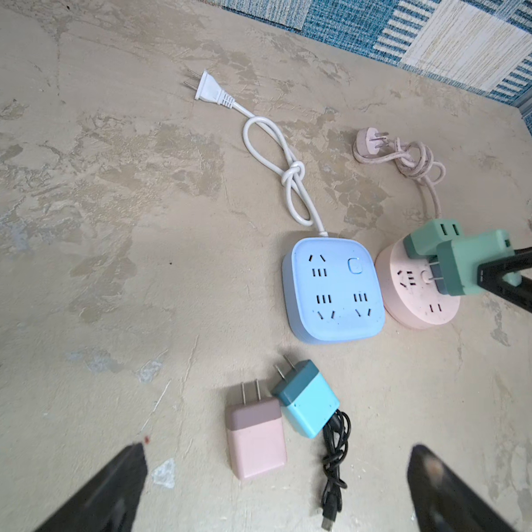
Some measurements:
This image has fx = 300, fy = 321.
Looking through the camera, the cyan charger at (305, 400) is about 25 centimetres away.
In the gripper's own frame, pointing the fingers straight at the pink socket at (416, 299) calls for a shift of 15 centimetres right and 10 centimetres down.
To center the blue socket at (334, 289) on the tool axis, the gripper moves 6 centimetres right and 7 centimetres down.
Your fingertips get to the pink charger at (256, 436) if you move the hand 1 centimetre left, 13 centimetres down and 8 centimetres forward.
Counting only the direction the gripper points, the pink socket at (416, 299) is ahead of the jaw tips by 21 centimetres.
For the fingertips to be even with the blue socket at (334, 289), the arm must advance 18 centimetres.
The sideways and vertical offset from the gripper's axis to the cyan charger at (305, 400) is 3 centimetres right and 12 centimetres down.
